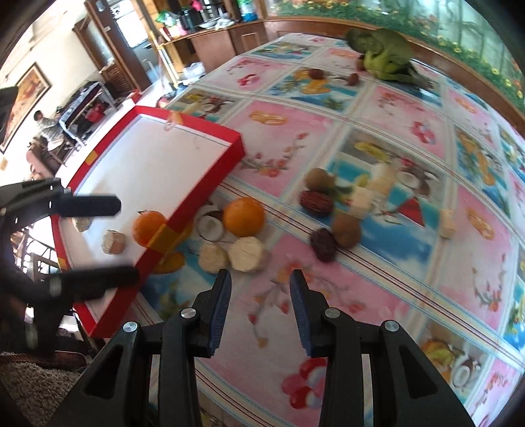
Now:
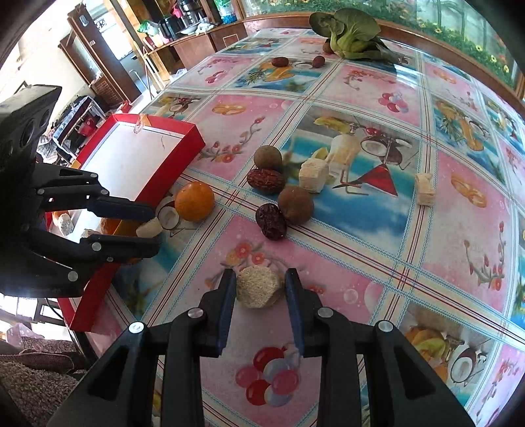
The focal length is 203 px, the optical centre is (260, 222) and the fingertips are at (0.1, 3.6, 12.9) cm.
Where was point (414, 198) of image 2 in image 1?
[438, 230]
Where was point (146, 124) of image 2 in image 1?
[178, 123]
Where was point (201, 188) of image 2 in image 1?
[254, 205]
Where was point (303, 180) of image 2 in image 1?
[354, 209]
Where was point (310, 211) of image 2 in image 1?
[359, 238]
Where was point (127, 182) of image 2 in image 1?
[157, 183]
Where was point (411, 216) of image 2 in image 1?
[434, 247]
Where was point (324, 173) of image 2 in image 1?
[368, 202]
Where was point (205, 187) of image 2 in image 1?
[257, 204]
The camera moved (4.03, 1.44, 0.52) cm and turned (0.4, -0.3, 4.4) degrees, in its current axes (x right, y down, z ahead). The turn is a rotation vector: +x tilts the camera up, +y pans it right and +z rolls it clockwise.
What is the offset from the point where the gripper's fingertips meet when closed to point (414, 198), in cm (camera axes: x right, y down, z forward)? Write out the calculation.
Same point in image 1: (438, 230)
Lens distortion: too large to triangulate
Depth by eye ≈ 12.5 cm
Right of the camera ≈ 12.2 cm
Down from the camera ≈ -1.9 cm
Offset = (right, down, depth) - fingertips = (12.2, -1.9, 12.5) - (0.1, 3.6, 12.9) = (12.1, -5.5, -0.4) cm
Would the fingertips close on that exact spot? no
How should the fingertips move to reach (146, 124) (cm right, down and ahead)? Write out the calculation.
Same point in image 1: (178, 123)
Lens distortion: too large to triangulate
Depth by eye ≈ 22.6 cm
Right of the camera ≈ -15.9 cm
Down from the camera ≈ -13.5 cm
Offset = (right, down, depth) - fingertips = (-15.9, -13.5, 22.6) - (0.1, 3.6, 12.9) = (-16.0, -17.1, 9.7) cm
Would the fingertips close on that exact spot? no
